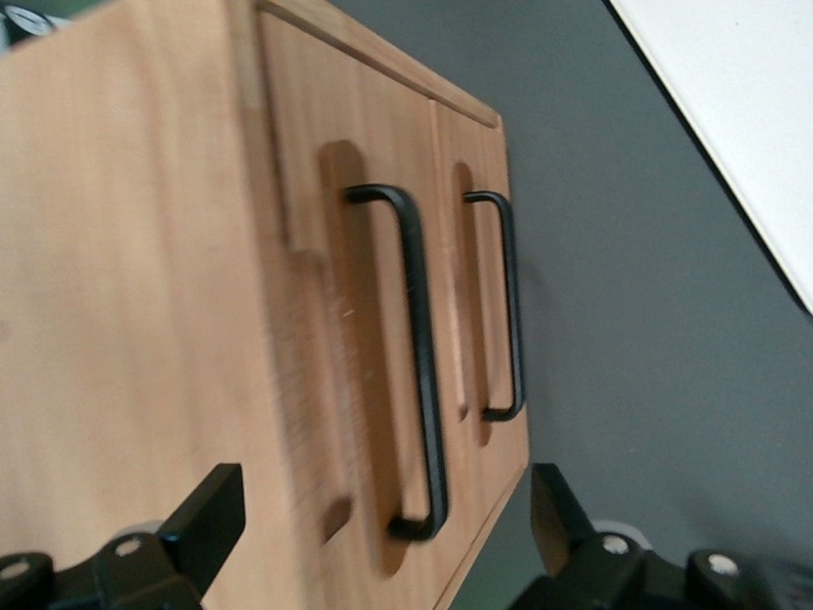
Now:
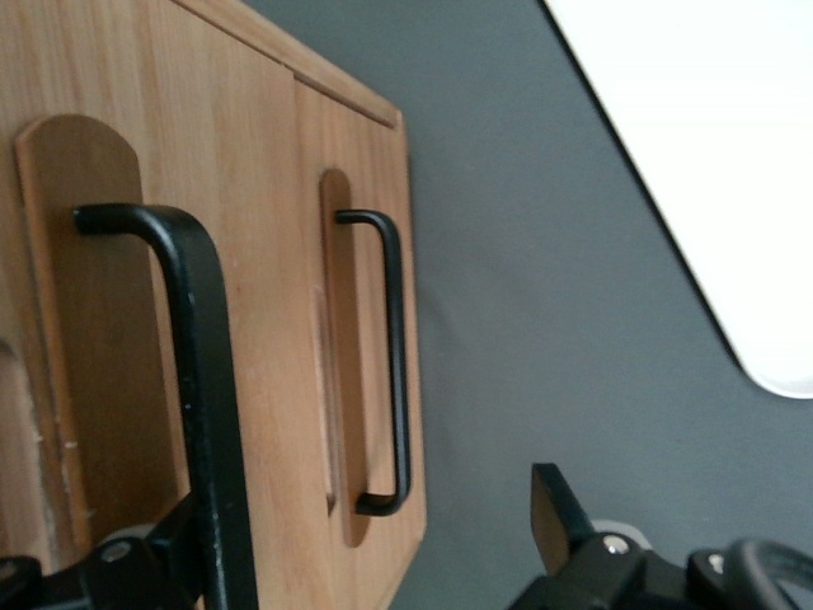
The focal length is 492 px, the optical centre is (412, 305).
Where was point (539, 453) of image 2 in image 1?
[626, 390]
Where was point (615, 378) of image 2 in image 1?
[691, 322]
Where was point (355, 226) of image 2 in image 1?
[475, 205]
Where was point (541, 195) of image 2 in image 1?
[621, 172]
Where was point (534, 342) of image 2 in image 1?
[618, 296]
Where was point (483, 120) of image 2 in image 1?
[568, 114]
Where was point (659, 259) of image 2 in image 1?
[727, 219]
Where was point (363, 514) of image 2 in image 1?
[488, 420]
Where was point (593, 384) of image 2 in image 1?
[672, 329]
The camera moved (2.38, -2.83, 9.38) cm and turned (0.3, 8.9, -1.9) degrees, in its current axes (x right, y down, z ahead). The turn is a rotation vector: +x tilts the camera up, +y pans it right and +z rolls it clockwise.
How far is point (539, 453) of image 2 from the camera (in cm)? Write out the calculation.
In image 1: (626, 390)
Lens distortion: small
Without the rotation = (626, 390) rotated by (-0.3, -8.9, 1.9) degrees = (538, 394)
Parallax in y = 394 - 453 = -59 px
Pixels from centre = 394 - 305 = 89 px
Depth = (focal length * move down - pixels from centre * move ahead) / parallax = (492 * (-2.83) - 89 * 9.38) / (-59) = (-1392.36 - 834.82) / (-59) = -2227.18 / (-59) = 37.7 cm
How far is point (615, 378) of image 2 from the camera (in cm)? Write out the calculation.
In image 1: (691, 322)
Lens distortion: small
Without the rotation = (691, 322) rotated by (-0.3, -8.9, 1.9) degrees = (597, 331)
Parallax in y = 331 - 378 = -47 px
Pixels from centre = 331 - 305 = 26 px
Depth = (focal length * move down - pixels from centre * move ahead) / parallax = (492 * (-2.83) - 26 * 9.38) / (-47) = (-1392.36 - 243.88) / (-47) = -1636.24 / (-47) = 34.8 cm
